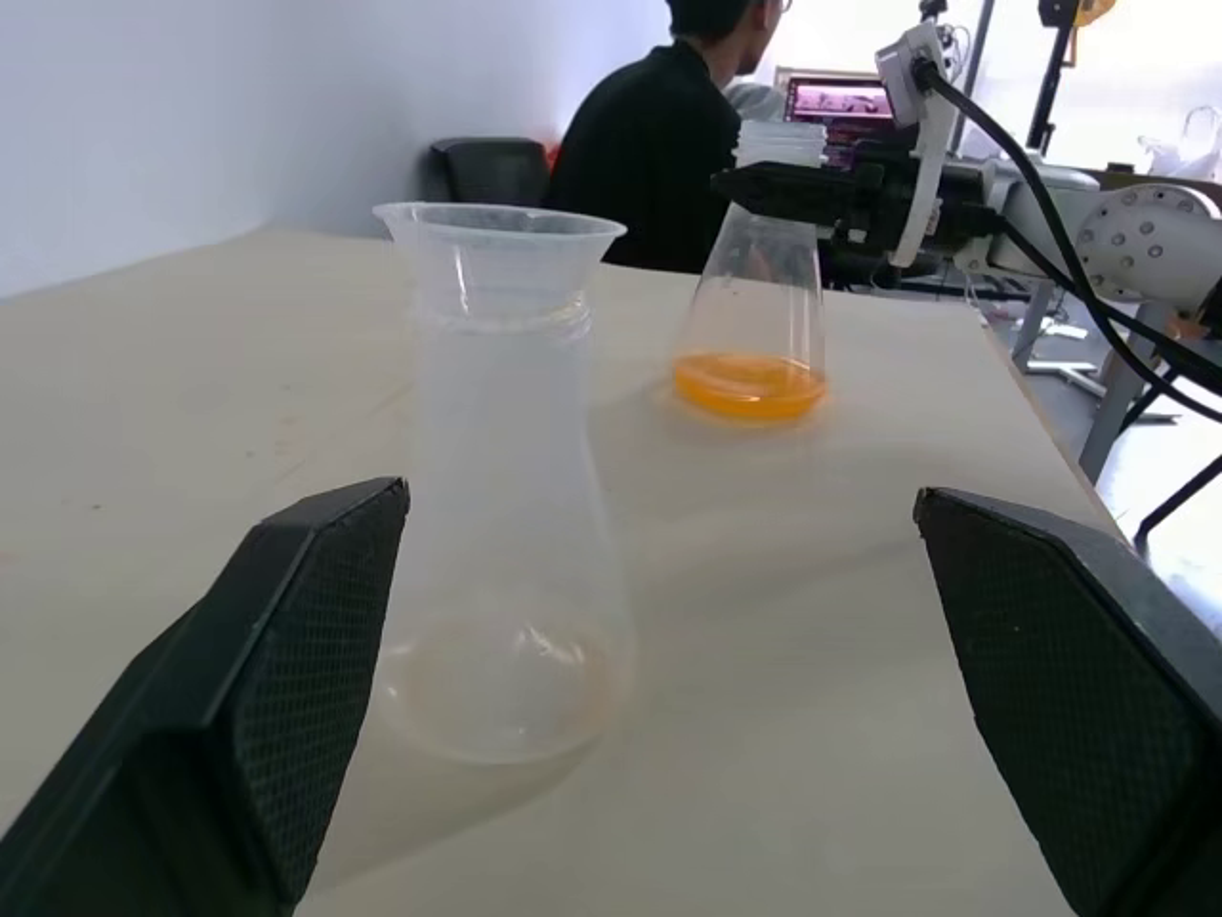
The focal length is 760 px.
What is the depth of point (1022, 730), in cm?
7.6
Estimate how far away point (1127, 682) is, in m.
0.06
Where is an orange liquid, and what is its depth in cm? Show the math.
Location: (745, 386)
Edges: (676, 386), (825, 386)
Size in pixels = 825 - 676 = 149 px
Physical size ≈ 8.9 cm
Distance = focal length · physical size / size in pixels = 760 · 8.9 / 149 = 45.4 cm
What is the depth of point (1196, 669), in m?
0.06
